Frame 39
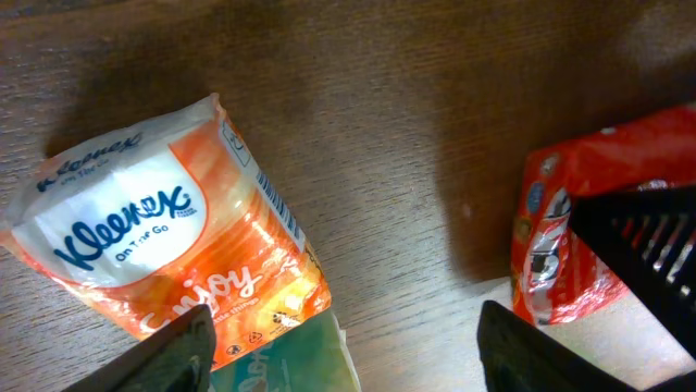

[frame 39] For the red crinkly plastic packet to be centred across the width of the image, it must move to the left.
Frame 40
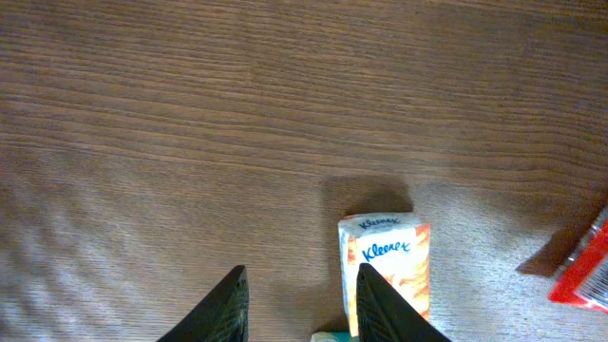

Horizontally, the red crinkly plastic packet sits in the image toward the right.
